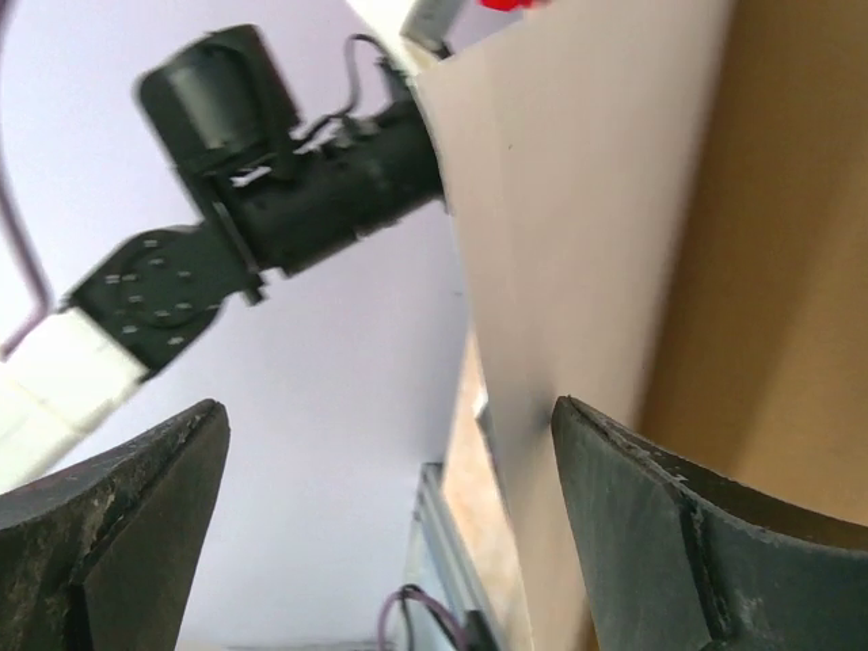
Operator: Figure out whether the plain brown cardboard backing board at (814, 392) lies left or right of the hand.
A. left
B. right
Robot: B. right
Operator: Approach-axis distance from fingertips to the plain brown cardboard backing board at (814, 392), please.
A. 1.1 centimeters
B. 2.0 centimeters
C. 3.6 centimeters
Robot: C. 3.6 centimeters
